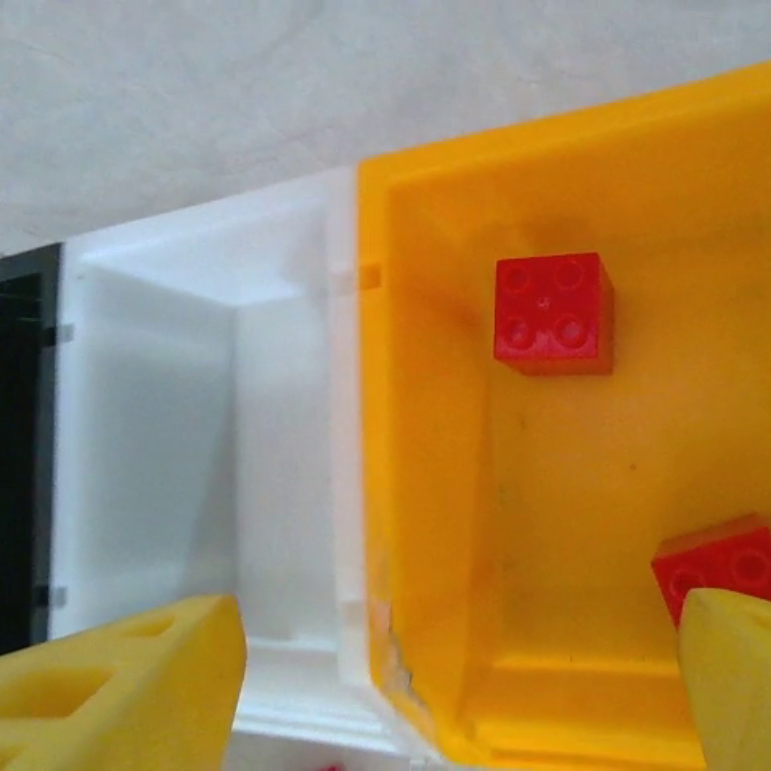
In the approach direction, what's the distance between the fingertips and the orange-yellow bin at 424,402?
Moving straight along its axis, the tool tip reaches the level of the orange-yellow bin at 424,402 after 9.9 cm.
Which direction and how far sideways to align the fingertips with the orange-yellow bin at 424,402?
The left/right gap between the gripper fingers and the orange-yellow bin at 424,402 measures 0.9 cm to the left.
